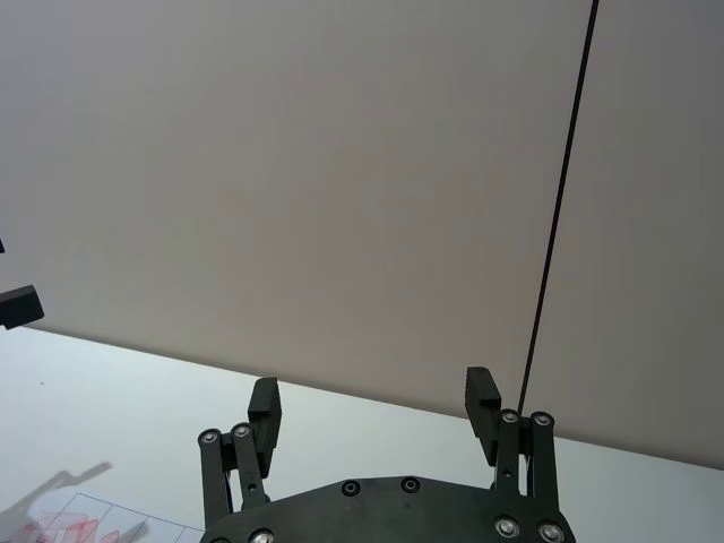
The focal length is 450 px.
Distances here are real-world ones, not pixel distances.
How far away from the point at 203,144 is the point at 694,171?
0.410 m

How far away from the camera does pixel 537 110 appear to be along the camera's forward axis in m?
0.332

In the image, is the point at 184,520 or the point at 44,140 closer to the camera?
the point at 184,520

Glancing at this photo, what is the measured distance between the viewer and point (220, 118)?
40.4 cm

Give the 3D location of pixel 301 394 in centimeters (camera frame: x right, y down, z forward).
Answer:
(-6.6, 12.9, 46.7)

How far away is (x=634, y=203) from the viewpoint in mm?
344

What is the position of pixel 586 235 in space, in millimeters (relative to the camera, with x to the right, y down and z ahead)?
(183, -29, 364)

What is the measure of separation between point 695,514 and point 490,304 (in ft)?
0.781

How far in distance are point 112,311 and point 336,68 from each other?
0.404 m

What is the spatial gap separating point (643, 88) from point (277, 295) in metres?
0.369

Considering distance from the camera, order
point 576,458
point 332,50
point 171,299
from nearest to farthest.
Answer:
point 332,50
point 576,458
point 171,299

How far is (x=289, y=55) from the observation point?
365mm

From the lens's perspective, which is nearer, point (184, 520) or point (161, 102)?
point (184, 520)

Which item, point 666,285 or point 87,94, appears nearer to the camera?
point 666,285

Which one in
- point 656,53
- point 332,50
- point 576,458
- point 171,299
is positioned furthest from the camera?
point 171,299

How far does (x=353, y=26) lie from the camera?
13.46 inches

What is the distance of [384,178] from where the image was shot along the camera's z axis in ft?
1.268

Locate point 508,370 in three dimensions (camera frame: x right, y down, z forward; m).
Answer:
(0.143, 0.098, 0.440)

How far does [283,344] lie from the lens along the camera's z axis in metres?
0.504

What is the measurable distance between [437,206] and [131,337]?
16.38 inches

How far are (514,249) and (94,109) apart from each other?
42.3 centimetres

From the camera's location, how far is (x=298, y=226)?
0.432 meters

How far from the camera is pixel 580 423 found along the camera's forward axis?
438 mm
